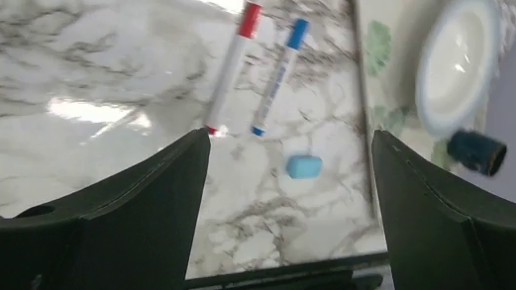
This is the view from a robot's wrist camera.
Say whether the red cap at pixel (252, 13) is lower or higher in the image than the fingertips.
higher
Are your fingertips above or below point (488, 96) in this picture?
below
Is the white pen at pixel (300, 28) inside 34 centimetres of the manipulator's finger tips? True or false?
true
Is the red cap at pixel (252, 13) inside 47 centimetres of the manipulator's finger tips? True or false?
true
